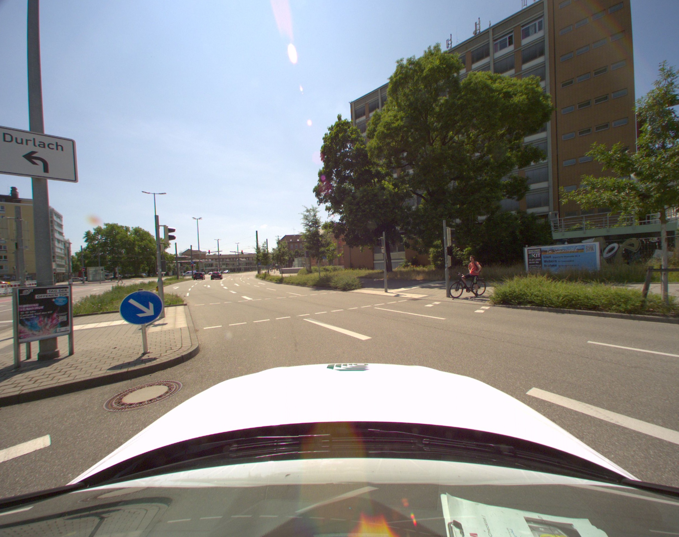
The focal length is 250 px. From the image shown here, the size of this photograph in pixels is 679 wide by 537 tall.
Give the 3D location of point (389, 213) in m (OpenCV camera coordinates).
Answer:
(3.65, -4.23, 20.43)

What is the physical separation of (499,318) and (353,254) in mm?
37559

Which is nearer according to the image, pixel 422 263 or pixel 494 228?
pixel 494 228

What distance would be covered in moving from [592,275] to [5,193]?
20.2m

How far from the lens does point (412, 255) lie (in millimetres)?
37024

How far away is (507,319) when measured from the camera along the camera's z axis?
6904 millimetres

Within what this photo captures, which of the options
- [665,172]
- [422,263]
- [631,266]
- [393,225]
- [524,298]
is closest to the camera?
[665,172]

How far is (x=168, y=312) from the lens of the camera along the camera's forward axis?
472 centimetres

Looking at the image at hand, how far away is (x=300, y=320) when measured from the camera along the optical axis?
25.5ft

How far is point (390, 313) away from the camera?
829 centimetres

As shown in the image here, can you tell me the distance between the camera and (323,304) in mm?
11131

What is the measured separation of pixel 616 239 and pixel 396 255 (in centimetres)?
2587

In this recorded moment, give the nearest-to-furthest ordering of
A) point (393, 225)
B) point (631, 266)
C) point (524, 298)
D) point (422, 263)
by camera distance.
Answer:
1. point (524, 298)
2. point (631, 266)
3. point (393, 225)
4. point (422, 263)

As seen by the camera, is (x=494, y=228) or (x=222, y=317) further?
(x=494, y=228)

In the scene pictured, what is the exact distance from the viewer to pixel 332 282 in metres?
18.8

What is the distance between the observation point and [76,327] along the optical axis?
15.4ft

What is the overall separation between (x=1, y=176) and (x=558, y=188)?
12829mm

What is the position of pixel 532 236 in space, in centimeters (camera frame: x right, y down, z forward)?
(1701, -273, 2299)

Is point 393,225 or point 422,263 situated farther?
point 422,263

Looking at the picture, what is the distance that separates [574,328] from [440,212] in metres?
14.5

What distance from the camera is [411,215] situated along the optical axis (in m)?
21.5

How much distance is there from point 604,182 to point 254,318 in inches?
467

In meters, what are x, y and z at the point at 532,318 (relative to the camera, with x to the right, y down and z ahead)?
(5.12, 1.39, 6.91)
